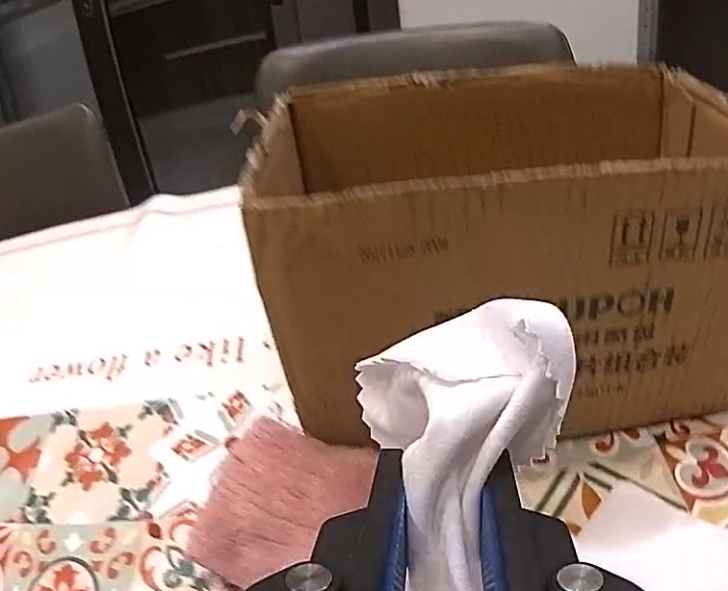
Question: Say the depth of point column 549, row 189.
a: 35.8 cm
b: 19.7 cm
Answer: b

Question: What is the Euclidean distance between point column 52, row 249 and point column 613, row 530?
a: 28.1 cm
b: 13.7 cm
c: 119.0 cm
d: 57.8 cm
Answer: d

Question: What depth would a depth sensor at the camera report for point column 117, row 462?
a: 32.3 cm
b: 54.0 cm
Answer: a

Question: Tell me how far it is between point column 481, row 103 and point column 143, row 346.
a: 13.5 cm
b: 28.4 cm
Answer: b

